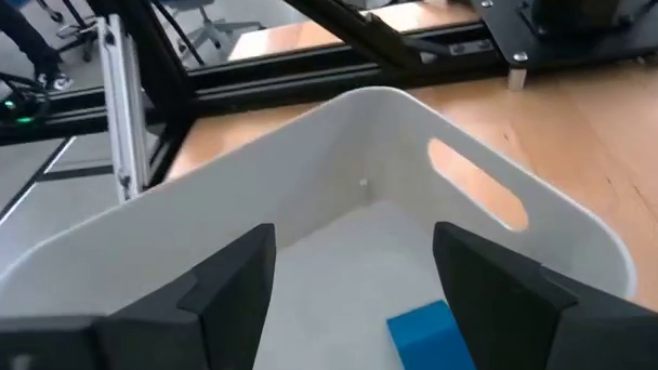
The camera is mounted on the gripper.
Calculate the distance from point <642, 11> to the darker blue rectangular block at <433, 335>.
Options: 599 mm | 314 mm
=> 314 mm
Quick one: depth of the darker blue rectangular block at <433, 335>?
Options: 156 mm | 341 mm
=> 156 mm
Which would the camera see as farther away: point <642, 11> or point <639, 147>?
Options: point <642, 11> | point <639, 147>
=> point <642, 11>
